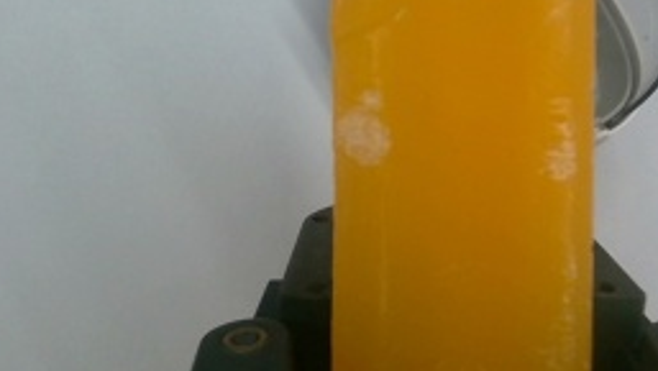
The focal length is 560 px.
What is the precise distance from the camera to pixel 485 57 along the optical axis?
6.6cm

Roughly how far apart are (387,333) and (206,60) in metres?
0.177

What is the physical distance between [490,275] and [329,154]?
151mm

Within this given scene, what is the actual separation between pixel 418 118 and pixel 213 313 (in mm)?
151

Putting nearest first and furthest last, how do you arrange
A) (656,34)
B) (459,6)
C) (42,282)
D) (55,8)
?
(459,6) → (656,34) → (42,282) → (55,8)

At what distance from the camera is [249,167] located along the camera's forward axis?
8.36 inches

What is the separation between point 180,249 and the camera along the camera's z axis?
0.673ft

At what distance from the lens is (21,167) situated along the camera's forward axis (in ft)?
0.700

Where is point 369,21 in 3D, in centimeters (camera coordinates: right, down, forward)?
(0.5, -2.0, 7.0)

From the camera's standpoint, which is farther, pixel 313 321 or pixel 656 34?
pixel 656 34

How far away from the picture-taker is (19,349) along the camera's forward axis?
0.198m

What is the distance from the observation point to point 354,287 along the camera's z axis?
7.0 cm

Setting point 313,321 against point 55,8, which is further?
point 55,8

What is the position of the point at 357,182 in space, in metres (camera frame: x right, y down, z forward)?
(0.004, 0.000, 0.070)

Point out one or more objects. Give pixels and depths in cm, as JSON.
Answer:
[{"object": "orange bar", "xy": [462, 142], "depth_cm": 6.6}, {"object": "dish", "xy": [643, 31], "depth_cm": 17.8}]

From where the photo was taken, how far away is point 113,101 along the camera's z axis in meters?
0.219

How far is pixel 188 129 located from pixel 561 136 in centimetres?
17.1

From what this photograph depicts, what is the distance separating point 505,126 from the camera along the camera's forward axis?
0.216ft
